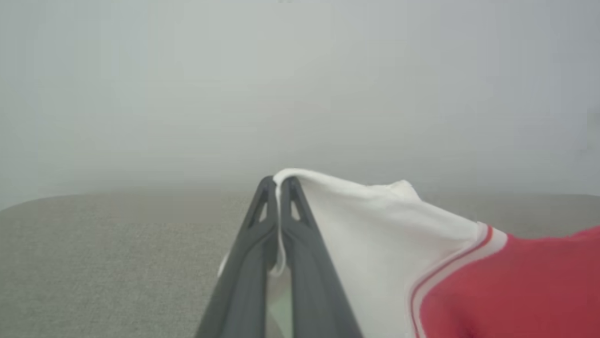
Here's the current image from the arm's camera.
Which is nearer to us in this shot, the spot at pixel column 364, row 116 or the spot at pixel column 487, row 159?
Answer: spot at pixel column 364, row 116
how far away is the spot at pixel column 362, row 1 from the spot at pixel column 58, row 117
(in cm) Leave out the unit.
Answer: 57.1
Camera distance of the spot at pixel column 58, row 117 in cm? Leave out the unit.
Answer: 48.8
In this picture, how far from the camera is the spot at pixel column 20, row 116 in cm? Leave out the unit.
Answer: 48.0
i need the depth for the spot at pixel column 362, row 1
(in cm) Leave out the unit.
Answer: 44.1
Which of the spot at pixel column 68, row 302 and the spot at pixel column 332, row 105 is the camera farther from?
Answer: spot at pixel column 332, row 105
